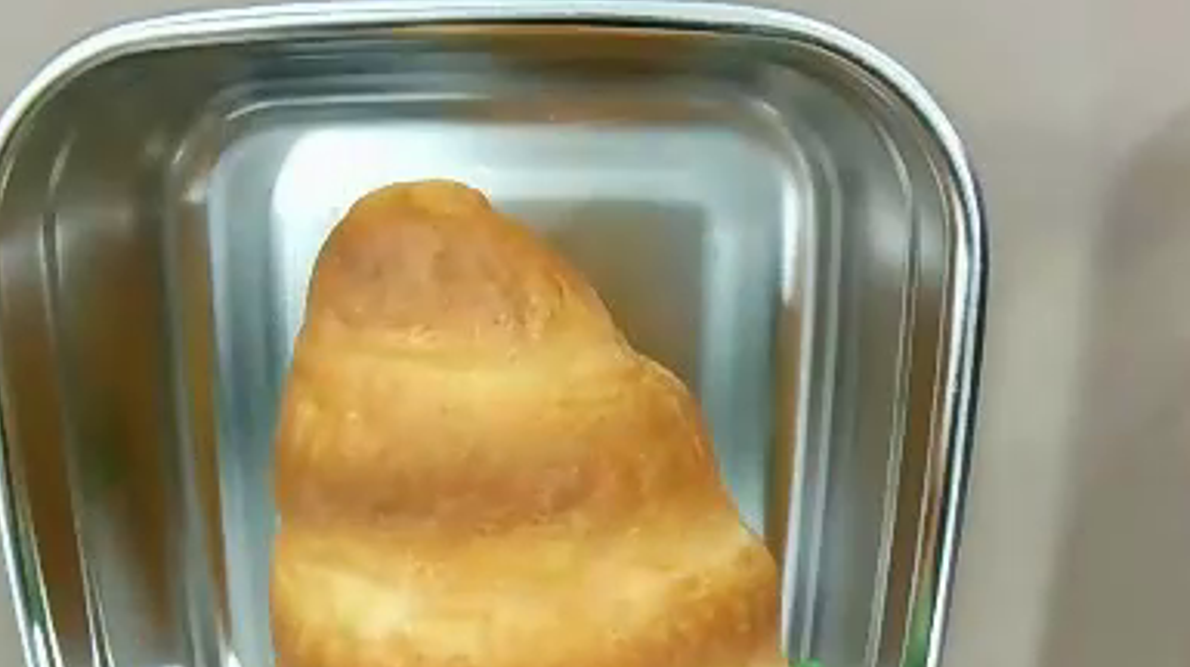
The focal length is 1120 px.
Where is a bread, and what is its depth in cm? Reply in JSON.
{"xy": [530, 603], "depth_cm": 10.2}
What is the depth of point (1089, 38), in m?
0.17
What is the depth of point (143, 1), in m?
0.18
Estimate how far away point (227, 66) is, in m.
0.15
